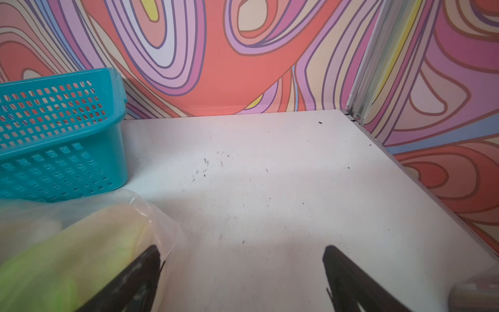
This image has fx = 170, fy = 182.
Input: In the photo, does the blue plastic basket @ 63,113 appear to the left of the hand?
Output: Yep.
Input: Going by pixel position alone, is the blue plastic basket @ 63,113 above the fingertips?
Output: Yep.
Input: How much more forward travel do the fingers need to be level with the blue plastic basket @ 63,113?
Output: 27.6 cm.
